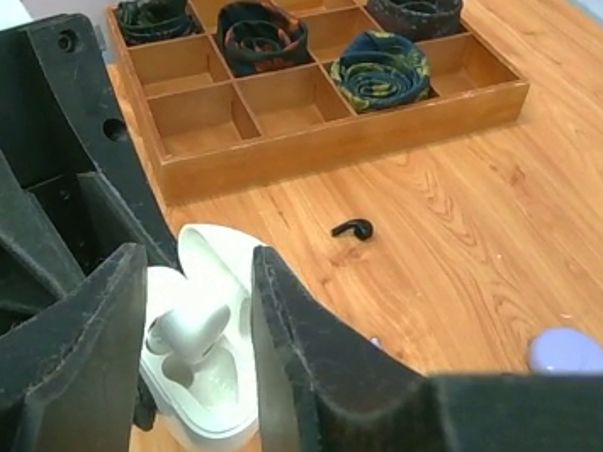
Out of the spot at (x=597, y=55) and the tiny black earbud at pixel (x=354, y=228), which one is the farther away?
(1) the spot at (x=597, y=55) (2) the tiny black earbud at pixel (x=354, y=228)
(1) the spot at (x=597, y=55)
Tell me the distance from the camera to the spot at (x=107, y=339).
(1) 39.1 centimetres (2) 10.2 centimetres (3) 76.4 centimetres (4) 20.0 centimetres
(2) 10.2 centimetres
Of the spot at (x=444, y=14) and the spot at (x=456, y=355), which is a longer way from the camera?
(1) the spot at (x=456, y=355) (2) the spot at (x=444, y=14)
(2) the spot at (x=444, y=14)
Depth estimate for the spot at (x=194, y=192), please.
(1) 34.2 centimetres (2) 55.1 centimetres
(2) 55.1 centimetres
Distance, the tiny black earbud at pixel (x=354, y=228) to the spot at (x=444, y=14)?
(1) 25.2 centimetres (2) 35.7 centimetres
(1) 25.2 centimetres
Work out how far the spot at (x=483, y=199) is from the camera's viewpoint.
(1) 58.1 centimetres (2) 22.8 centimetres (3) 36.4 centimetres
(1) 58.1 centimetres
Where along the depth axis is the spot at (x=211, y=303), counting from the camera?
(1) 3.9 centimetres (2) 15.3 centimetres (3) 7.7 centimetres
(2) 15.3 centimetres
